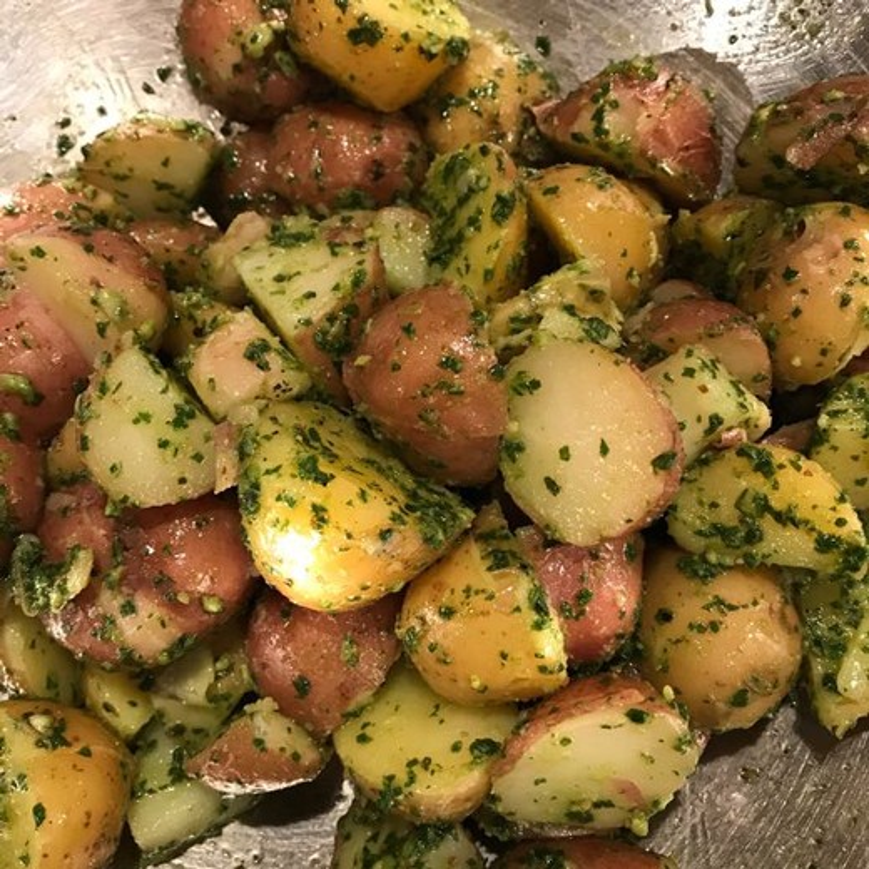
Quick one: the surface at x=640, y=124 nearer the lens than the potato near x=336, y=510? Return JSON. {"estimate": false}
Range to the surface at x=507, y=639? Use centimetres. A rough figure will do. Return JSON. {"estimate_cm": 35}
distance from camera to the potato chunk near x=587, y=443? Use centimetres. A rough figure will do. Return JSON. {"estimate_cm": 36}
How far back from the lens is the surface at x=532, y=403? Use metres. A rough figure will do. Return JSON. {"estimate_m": 0.36}
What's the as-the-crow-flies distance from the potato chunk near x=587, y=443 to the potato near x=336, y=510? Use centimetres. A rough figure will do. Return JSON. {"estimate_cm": 5}
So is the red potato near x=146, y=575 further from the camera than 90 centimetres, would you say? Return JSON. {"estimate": false}
